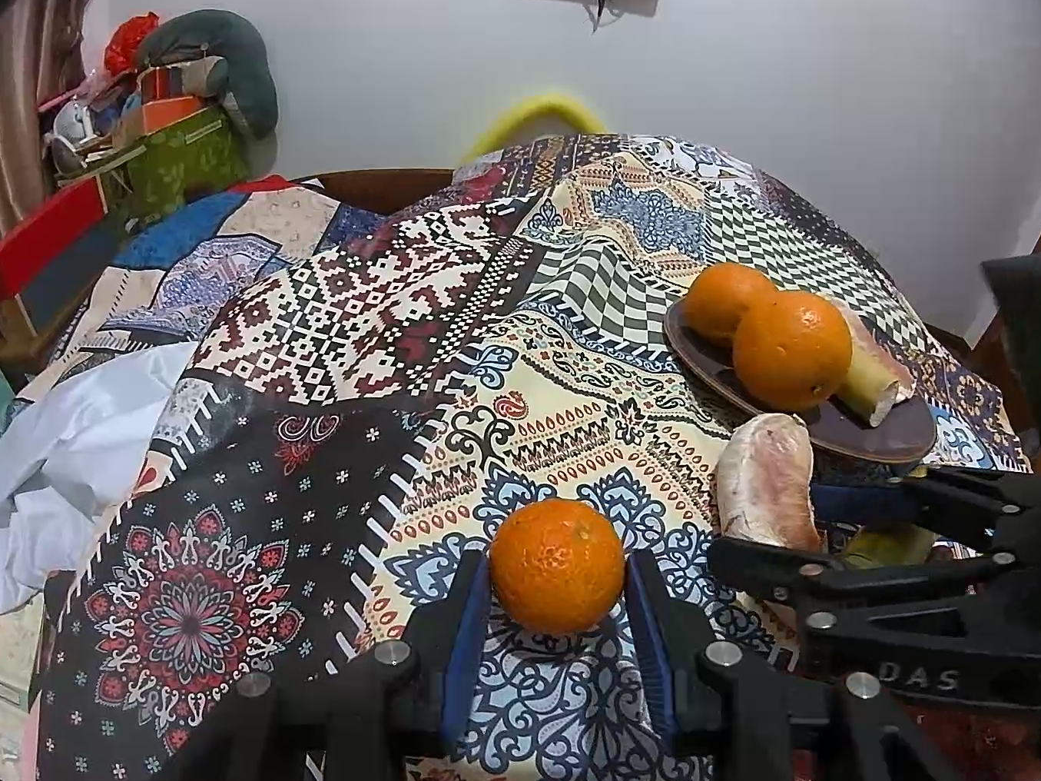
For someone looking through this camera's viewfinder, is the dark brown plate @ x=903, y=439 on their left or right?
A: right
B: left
A
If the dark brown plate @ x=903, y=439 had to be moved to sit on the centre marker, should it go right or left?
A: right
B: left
B
